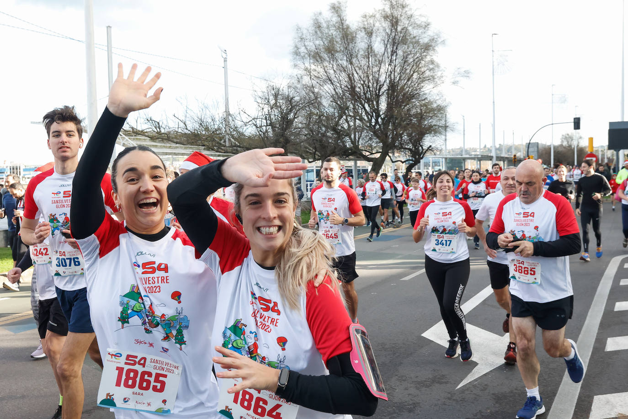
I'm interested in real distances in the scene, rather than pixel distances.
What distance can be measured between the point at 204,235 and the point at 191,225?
2.7 inches

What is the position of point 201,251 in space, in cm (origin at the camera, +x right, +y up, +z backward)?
(-44, -17, -214)

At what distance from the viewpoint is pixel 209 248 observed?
2107 mm

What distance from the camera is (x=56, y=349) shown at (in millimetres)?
4176

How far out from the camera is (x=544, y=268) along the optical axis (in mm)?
4320

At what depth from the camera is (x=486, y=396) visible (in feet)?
15.1

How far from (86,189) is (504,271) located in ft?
15.9

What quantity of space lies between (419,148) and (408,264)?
82.1 ft

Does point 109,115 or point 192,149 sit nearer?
point 109,115

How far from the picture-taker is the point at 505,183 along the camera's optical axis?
21.0 feet

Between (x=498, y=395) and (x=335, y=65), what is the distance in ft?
92.8

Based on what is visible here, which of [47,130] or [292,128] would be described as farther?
[292,128]

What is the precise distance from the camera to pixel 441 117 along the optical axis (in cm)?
3288

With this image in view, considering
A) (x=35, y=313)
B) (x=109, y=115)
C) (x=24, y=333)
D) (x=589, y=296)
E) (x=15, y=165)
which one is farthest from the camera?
(x=15, y=165)

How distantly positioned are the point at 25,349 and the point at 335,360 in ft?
18.5

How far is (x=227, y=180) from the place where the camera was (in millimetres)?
1833

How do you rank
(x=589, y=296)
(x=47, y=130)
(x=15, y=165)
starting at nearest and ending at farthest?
(x=47, y=130) < (x=589, y=296) < (x=15, y=165)

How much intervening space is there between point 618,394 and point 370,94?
28.9m

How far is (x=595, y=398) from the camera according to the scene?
4453mm

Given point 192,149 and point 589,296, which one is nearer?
point 589,296

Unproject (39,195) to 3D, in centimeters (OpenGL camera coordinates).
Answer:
(-212, 11, -418)

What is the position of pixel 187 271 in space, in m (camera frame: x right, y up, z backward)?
(-0.56, -0.28, -2.40)

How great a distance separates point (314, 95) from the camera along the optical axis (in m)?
27.1
